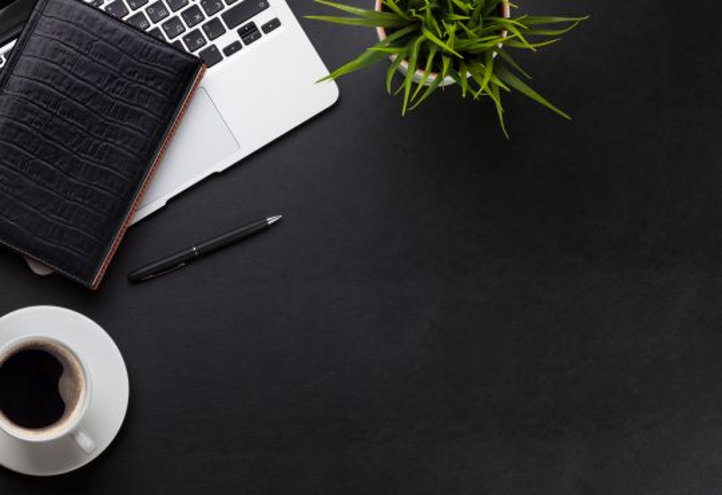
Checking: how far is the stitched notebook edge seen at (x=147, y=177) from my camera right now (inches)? ~44.7 inches
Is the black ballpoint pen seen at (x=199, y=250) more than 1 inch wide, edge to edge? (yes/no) No
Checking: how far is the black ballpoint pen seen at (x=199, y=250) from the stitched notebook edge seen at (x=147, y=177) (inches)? ~3.1 inches
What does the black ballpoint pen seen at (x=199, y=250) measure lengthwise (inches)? ~5.5 inches
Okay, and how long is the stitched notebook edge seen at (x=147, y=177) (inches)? ~8.3 inches
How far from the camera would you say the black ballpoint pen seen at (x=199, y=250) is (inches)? ~45.7 inches
